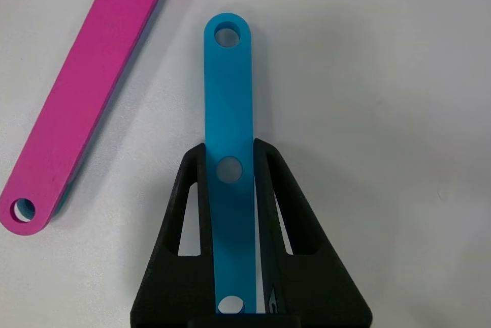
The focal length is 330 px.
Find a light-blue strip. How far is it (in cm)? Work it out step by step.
Position in the image: (228, 97)
Endpoints: (223, 13), (238, 299)
Size in the image = sqrt((238 - 223)^2 + (299 - 13)^2) = 286 px
Real size ≈ 10.8 cm
Depth = focal length * real size / size in the image = 330 * 10.8 / 286 = 12.5 cm
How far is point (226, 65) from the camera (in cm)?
12.5
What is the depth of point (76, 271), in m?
0.132
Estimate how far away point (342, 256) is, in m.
0.134
